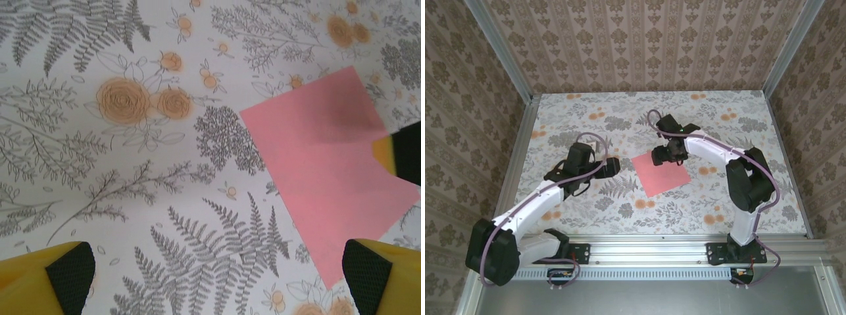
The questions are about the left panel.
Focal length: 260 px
You're trying to reach the sheet at column 322, row 170. Move left or right? Answer: Going by the photo, right.
Estimate how much forward motion is left before the fingertips come level with the sheet at column 322, row 170. Answer: Something like 16.7 centimetres.
